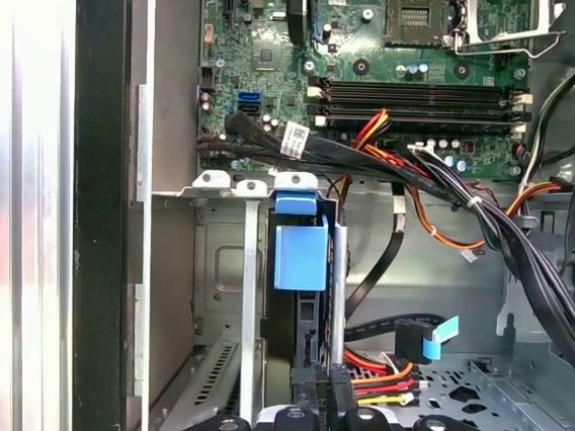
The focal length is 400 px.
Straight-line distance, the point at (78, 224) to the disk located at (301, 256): 85 mm.
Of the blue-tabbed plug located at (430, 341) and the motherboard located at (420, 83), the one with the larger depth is the motherboard.
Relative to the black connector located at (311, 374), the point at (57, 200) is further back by 184 mm.
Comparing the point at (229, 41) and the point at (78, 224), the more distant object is the point at (229, 41).
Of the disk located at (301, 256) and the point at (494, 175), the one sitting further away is the point at (494, 175).
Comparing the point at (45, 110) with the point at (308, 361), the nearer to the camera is the point at (308, 361).
